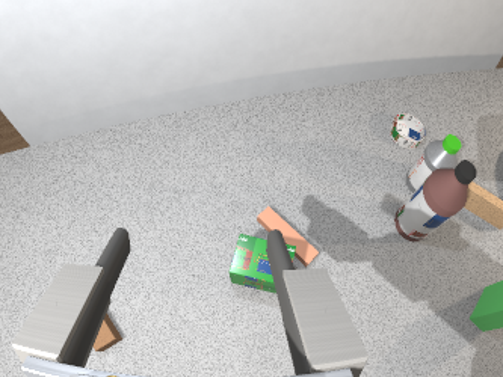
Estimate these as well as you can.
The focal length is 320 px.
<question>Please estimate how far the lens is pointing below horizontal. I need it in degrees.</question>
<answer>63</answer>
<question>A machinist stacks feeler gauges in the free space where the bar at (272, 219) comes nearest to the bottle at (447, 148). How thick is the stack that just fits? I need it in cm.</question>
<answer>21.9</answer>
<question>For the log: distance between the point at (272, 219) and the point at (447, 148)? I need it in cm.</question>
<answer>29.9</answer>
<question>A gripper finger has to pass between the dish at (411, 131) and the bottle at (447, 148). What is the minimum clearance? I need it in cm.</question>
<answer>4.2</answer>
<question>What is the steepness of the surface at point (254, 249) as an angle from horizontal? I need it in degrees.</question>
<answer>0</answer>
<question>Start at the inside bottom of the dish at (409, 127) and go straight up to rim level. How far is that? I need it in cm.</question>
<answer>1.8</answer>
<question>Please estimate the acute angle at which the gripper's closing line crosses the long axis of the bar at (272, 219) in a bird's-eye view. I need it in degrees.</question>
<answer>49</answer>
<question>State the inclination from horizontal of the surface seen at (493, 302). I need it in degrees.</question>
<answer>90</answer>
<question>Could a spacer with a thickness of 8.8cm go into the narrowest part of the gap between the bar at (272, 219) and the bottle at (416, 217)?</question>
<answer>Yes.</answer>
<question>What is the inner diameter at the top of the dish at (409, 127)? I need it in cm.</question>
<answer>6.9</answer>
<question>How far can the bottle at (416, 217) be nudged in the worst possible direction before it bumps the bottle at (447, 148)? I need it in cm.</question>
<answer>2.1</answer>
